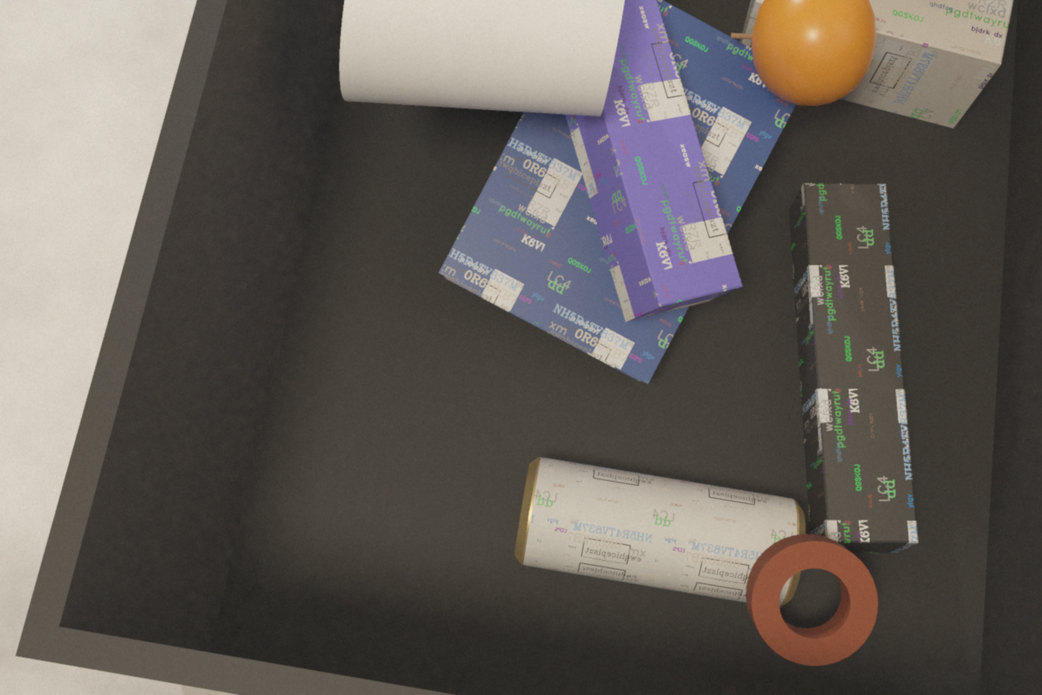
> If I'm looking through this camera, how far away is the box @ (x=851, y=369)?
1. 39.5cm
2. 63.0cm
2
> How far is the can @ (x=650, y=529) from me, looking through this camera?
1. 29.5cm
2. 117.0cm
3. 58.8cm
3
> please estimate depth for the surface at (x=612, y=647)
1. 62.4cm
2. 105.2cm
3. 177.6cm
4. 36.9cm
1
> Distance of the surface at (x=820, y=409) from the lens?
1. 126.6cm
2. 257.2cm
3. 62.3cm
3
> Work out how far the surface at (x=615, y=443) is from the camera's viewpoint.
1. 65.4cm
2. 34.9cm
1
